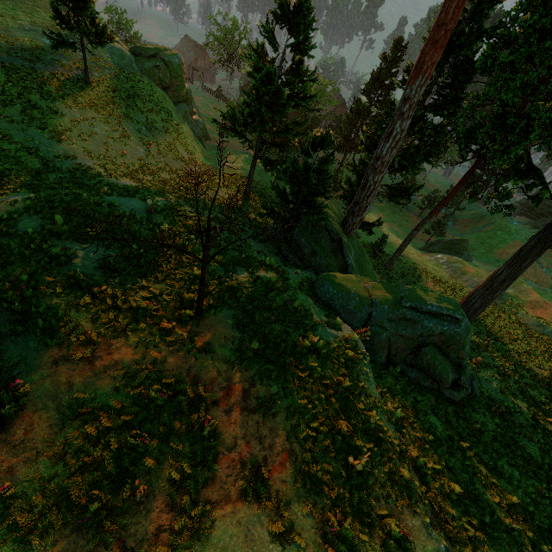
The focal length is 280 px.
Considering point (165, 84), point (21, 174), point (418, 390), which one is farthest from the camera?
point (165, 84)

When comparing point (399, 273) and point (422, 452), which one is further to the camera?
point (399, 273)

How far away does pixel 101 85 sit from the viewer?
26.0 m

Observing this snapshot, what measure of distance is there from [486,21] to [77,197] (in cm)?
11815

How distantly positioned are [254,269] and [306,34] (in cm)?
1841

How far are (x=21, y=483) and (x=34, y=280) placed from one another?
493 centimetres

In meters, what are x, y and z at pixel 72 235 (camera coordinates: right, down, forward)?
(-7.53, -1.52, 10.23)

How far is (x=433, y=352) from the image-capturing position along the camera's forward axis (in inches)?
524

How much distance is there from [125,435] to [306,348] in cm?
567

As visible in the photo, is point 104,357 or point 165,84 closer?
point 104,357

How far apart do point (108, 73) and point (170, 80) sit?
7.74 meters

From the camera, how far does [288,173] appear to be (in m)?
17.3

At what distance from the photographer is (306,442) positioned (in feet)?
24.1

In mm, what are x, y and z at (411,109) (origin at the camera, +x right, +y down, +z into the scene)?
(8629, -10601, 17531)

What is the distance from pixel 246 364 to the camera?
26.7ft

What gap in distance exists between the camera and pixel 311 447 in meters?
7.27

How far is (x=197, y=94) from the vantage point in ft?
218

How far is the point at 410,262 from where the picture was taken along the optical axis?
3569 cm

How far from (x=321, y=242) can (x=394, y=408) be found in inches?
477

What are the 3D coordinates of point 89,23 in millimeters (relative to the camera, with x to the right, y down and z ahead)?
(-14440, -19510, 21344)

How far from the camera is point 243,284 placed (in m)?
11.4

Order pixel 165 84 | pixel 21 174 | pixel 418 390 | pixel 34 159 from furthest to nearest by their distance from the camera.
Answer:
pixel 165 84
pixel 34 159
pixel 21 174
pixel 418 390

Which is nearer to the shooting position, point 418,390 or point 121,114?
point 418,390
